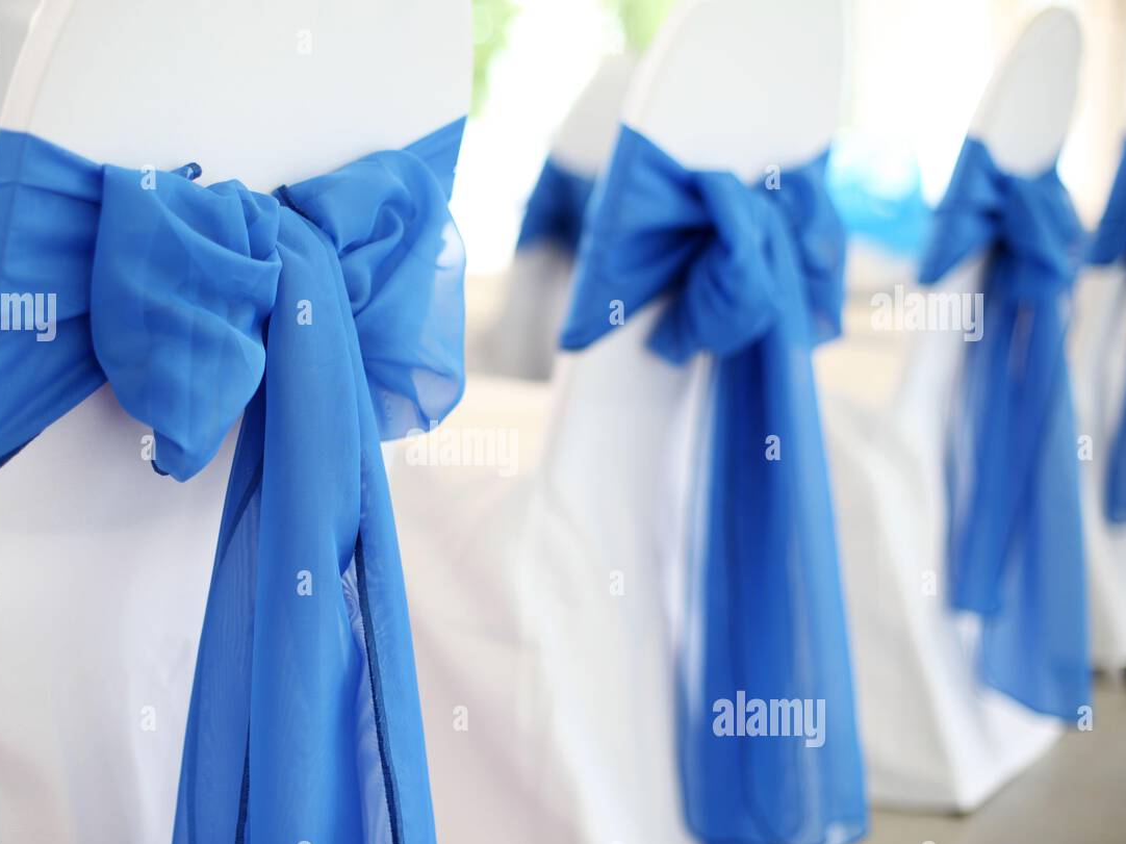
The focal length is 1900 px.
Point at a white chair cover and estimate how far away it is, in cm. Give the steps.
Location: (906, 508)
Opposite edges: (900, 806), (1042, 15)
Size in pixels = sqrt((1042 - 900)**2 + (806 - 15)**2) = 804 px
Actual size ~ 90.4 cm
Depth = focal length * actual size / size in pixels = 1900 * 90.4 / 804 = 213.6 cm
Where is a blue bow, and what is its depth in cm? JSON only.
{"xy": [299, 478], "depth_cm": 124.3}
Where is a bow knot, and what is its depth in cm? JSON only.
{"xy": [746, 495], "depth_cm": 173.4}
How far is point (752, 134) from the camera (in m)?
1.648
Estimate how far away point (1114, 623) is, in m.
2.575
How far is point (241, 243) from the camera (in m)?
1.210
